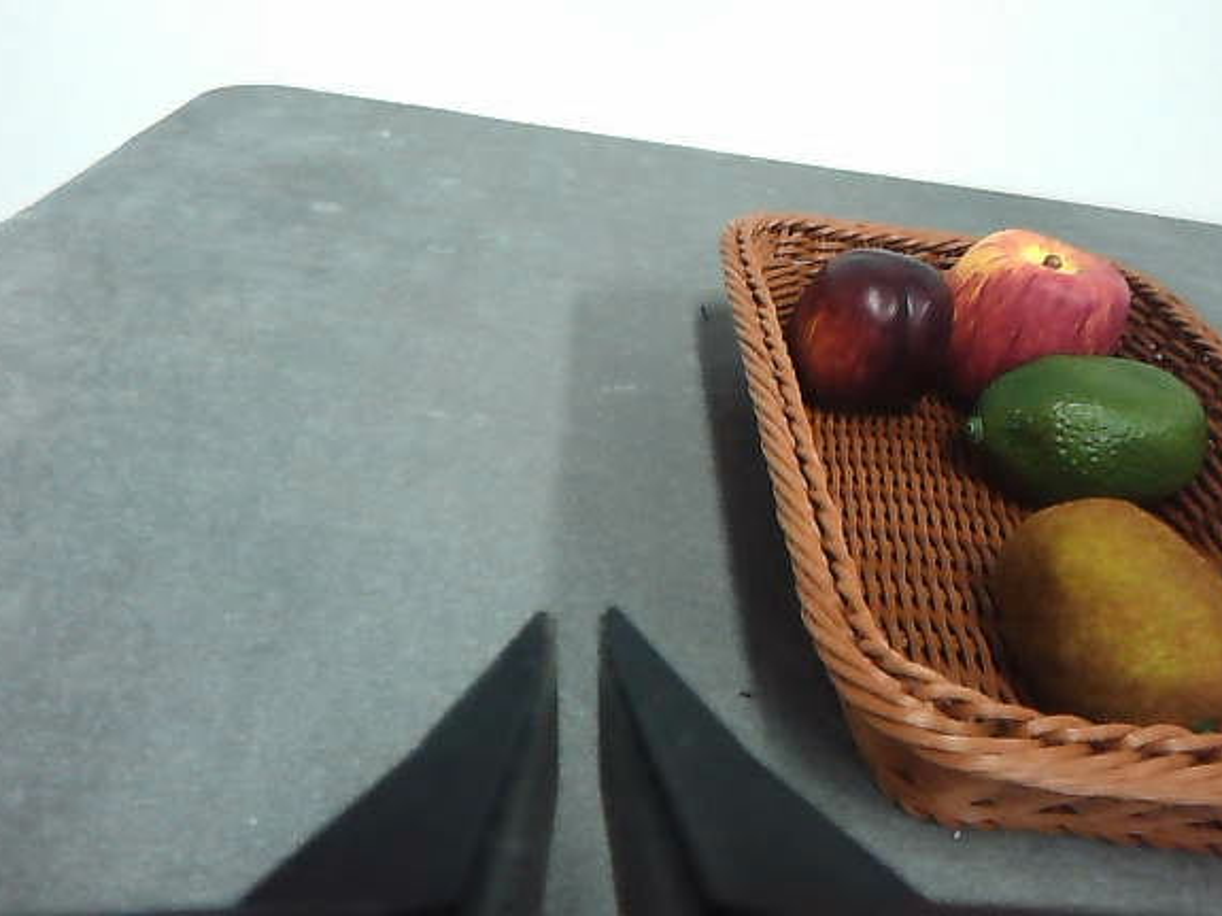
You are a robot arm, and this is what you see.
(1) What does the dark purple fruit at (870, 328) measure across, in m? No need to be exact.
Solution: It measures about 0.06m.
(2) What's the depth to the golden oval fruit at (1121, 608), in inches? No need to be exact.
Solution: 10in from the camera.
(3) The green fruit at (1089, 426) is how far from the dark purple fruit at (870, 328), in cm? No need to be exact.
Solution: It comes to 8cm.
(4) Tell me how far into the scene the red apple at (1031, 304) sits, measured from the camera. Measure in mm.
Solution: About 368mm from the camera.
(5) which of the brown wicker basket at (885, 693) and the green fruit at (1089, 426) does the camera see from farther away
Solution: The green fruit is the farther one.
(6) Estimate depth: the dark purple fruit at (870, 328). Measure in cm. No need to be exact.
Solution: Roughly 36cm.
